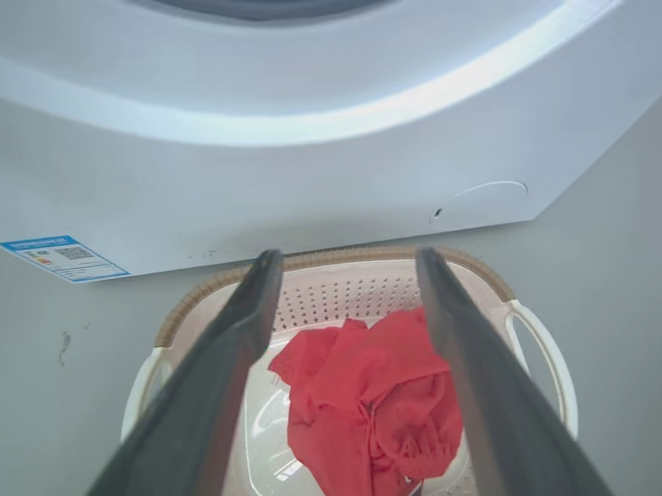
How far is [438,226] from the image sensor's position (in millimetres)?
424

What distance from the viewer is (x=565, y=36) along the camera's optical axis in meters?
0.20

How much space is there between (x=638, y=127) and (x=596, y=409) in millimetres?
520

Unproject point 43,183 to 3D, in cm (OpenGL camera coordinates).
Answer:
(-21.8, 4.9, -26.5)

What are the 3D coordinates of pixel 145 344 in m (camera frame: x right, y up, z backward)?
(-0.226, -0.118, -0.432)

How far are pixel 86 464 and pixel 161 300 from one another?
0.19 m

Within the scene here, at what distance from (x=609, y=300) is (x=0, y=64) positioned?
25.12 inches

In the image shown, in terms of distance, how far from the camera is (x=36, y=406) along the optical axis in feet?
1.34

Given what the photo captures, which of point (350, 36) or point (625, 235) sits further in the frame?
point (625, 235)

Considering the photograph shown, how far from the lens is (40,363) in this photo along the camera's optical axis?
42.8 centimetres

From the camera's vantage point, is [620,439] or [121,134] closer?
[121,134]

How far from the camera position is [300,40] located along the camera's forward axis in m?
0.21

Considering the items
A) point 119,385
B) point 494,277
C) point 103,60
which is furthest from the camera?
point 119,385

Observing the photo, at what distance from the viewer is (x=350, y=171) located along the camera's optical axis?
29.7 cm

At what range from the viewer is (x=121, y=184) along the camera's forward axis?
0.908 feet

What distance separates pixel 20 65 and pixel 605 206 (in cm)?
68.1

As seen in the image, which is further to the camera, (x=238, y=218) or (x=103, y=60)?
(x=238, y=218)

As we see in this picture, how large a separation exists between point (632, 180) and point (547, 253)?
0.23 m

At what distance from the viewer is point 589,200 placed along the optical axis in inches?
19.77

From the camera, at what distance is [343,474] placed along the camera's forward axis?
0.934 feet

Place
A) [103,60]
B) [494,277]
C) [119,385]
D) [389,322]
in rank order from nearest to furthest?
[103,60] → [494,277] → [389,322] → [119,385]

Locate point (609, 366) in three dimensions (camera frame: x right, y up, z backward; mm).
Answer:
(348, -150, -394)

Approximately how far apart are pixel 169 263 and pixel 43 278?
0.20 metres
